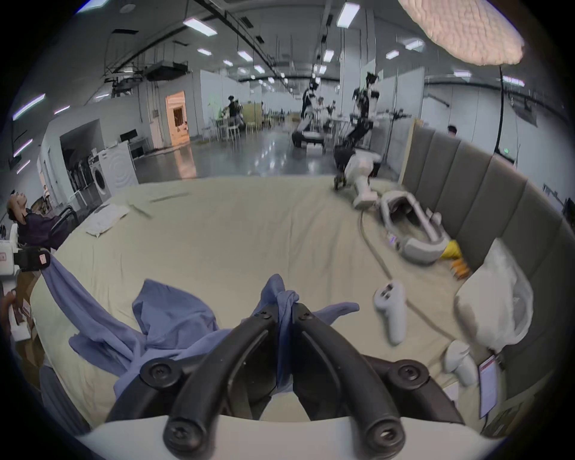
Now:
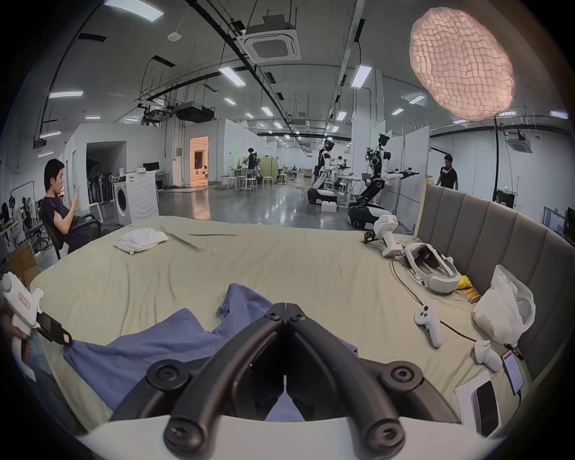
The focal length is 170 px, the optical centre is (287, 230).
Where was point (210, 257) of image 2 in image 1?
[159, 224]
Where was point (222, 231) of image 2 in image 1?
[178, 192]
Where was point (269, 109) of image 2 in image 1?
[249, 54]
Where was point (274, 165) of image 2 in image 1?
[258, 111]
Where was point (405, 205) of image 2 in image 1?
[396, 150]
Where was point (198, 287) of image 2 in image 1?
[142, 261]
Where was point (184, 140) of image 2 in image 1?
[159, 100]
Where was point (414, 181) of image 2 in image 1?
[406, 123]
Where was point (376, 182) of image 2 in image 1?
[363, 123]
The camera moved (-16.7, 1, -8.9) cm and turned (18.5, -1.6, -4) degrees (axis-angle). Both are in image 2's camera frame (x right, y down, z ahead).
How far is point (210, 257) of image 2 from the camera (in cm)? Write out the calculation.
Match in image 1: (159, 224)
Lens distortion: too large to triangulate
Estimated depth ≈ 59.8 cm
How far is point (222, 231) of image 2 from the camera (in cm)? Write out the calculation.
Match in image 1: (178, 192)
Lens distortion: too large to triangulate
Estimated depth ≈ 84.5 cm
